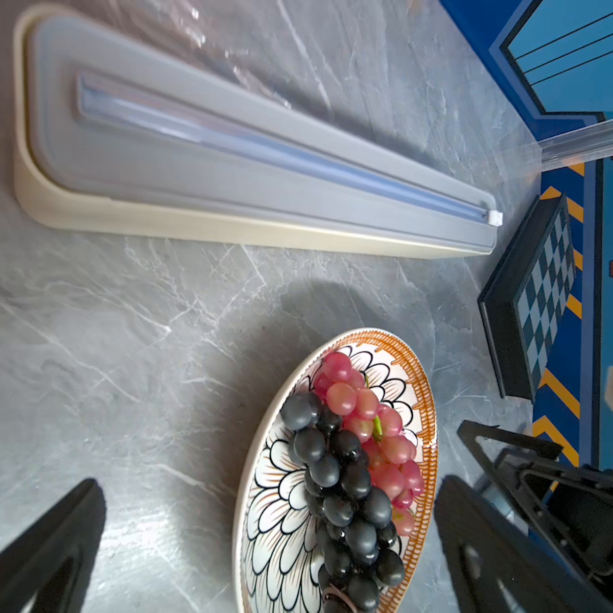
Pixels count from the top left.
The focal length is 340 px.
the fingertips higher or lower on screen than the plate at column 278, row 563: higher
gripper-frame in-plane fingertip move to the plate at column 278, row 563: right by 0.1in, then down by 5.8in
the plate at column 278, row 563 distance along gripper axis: 2.4in
